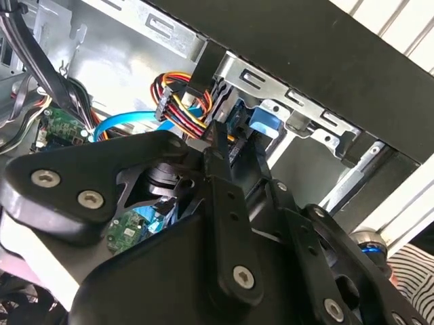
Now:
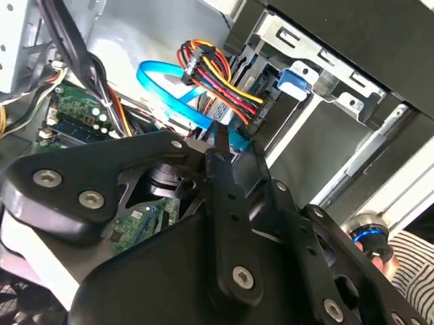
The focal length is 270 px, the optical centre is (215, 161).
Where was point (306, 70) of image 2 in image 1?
[276, 107]
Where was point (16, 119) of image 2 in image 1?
[8, 140]
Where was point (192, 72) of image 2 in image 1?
[163, 109]
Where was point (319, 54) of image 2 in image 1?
[287, 94]
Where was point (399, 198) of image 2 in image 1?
[398, 215]
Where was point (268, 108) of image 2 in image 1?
[240, 147]
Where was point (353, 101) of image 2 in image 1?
[328, 137]
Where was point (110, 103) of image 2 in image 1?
[93, 129]
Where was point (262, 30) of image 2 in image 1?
[225, 72]
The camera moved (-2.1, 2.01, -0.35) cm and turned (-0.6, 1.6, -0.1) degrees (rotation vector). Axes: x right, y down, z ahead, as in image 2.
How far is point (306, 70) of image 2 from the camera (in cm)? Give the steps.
Match in image 1: (276, 107)
Lens distortion: small
Corrected for the turn = (276, 107) rotated by (0.6, -1.6, 0.1) degrees = (268, 104)
Shift in x = 268 - 306 = -38 px
Pixels from centre = 268 - 215 = 53 px
Depth = (focal length * move right - pixels from centre * move ahead) / shift = (270 * (-2.1) - 53 * (-0.35)) / (-38) = (-567 - (-18.55)) / (-38) = -548.45 / (-38) = 14.4 cm
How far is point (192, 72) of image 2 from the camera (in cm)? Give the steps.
Match in image 1: (163, 109)
Lens distortion: small
Corrected for the turn = (163, 109) rotated by (0.6, -1.6, 0.1) degrees = (155, 106)
Shift in x = 155 - 192 = -37 px
Pixels from centre = 155 - 215 = -60 px
Depth = (focal length * move right - pixels from centre * move ahead) / shift = (270 * (-2.1) - (-60) * (-0.35)) / (-37) = (-567 - 21) / (-37) = -588 / (-37) = 15.9 cm
